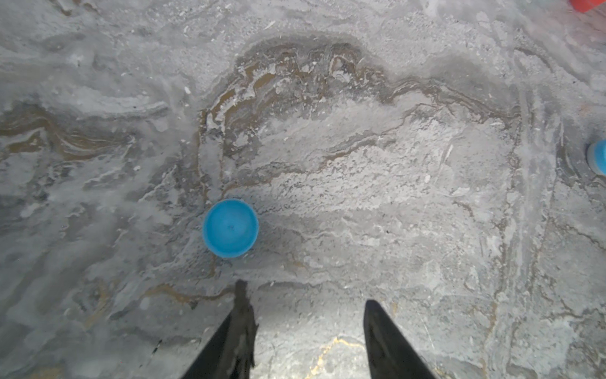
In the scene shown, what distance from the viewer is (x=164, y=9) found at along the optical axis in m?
0.133

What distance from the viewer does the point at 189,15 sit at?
0.444 ft

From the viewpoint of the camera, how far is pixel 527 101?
183 millimetres

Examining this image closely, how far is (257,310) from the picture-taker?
0.436 feet

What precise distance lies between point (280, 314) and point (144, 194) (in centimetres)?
8.8

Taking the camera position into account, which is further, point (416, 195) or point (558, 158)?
point (558, 158)

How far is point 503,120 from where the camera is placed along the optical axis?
0.581 feet

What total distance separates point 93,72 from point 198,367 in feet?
0.445

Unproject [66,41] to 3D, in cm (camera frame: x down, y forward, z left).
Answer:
(-6.9, 12.2, 11.6)

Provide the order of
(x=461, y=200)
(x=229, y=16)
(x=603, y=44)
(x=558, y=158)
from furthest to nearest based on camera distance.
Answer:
(x=603, y=44)
(x=558, y=158)
(x=461, y=200)
(x=229, y=16)

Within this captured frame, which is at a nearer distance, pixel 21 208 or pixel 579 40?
pixel 21 208

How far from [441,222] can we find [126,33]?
0.676ft

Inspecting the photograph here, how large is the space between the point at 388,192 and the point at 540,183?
0.408 feet

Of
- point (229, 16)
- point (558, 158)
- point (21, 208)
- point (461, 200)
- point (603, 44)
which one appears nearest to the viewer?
point (21, 208)

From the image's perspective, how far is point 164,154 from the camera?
0.421 feet

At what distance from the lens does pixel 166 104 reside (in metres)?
0.130

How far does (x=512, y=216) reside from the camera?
17.2cm

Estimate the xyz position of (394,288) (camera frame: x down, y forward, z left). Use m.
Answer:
(0.053, 0.150, -0.054)

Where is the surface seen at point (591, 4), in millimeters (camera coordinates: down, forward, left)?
(-146, 197, -245)

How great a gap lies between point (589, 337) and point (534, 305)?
0.166ft

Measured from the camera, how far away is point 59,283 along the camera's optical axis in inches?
4.57

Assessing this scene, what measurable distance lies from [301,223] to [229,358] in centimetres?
7.4

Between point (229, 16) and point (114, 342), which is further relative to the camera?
point (229, 16)
